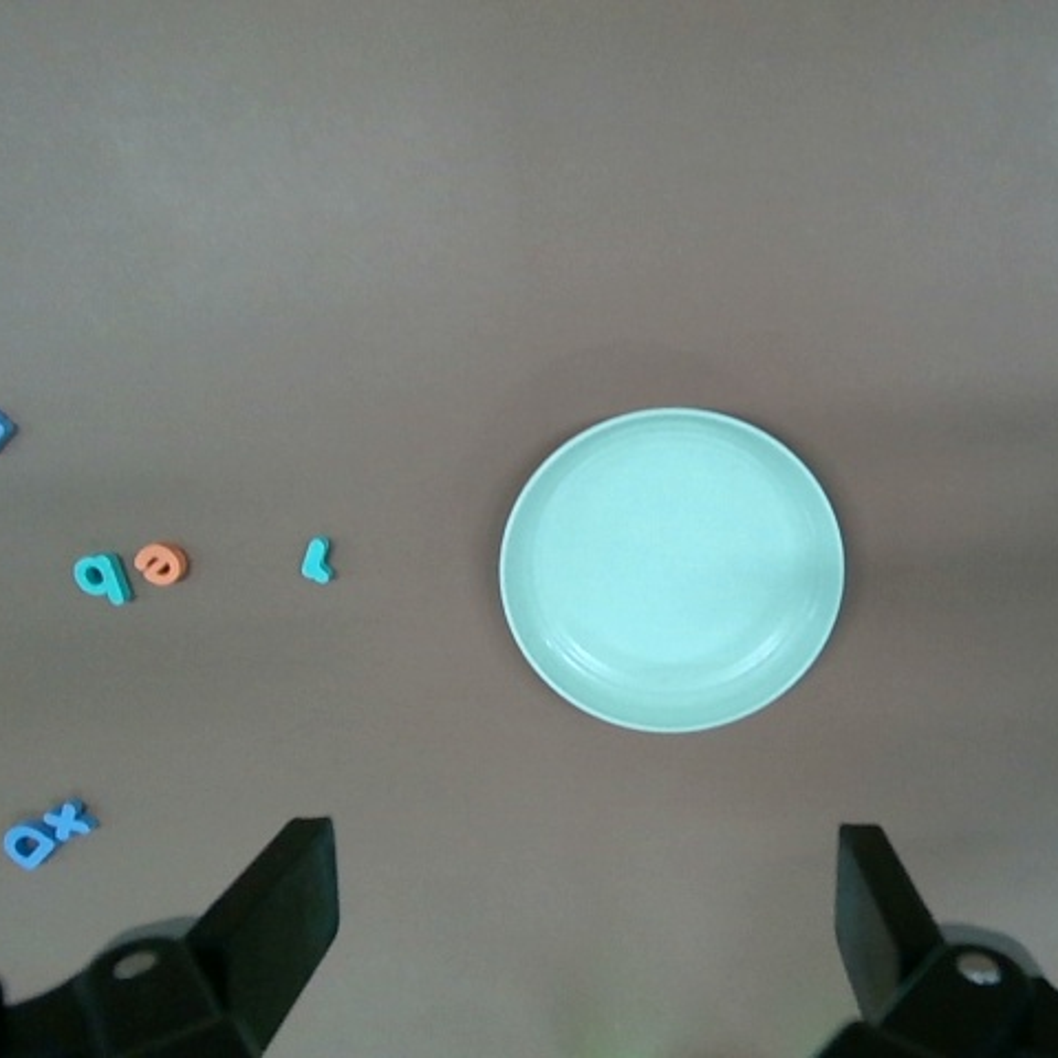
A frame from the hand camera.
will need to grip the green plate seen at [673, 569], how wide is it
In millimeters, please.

Best guess: 199 millimeters.

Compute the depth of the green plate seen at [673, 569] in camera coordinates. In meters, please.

Roughly 0.515 meters.

